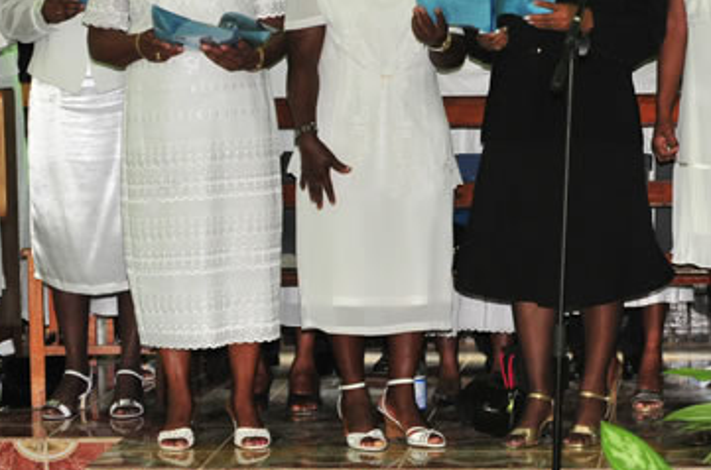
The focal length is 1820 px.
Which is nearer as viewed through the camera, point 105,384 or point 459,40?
point 459,40

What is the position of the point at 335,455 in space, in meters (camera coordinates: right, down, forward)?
(-0.05, 0.59, 4.90)

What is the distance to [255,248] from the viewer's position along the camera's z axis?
16.3 ft

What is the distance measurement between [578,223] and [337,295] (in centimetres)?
70

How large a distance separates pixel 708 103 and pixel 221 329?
1.43 meters

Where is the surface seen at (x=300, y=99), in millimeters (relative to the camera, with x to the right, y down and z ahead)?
(-150, -369, 4971)

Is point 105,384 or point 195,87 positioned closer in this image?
point 195,87

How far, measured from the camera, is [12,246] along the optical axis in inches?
232

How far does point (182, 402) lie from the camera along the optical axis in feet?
16.6

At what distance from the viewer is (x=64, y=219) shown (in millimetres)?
5503

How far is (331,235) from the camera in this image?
4998 millimetres

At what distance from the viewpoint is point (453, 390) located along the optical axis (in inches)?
226

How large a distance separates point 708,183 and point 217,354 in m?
2.18

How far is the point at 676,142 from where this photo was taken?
192 inches

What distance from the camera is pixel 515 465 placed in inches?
185

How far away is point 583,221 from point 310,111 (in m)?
0.81

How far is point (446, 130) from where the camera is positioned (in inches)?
198

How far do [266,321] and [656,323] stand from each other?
4.05 ft

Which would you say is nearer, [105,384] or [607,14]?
[607,14]

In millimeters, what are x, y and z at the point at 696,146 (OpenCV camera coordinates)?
(903, -234, 4787)

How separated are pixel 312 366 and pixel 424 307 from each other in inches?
24.8
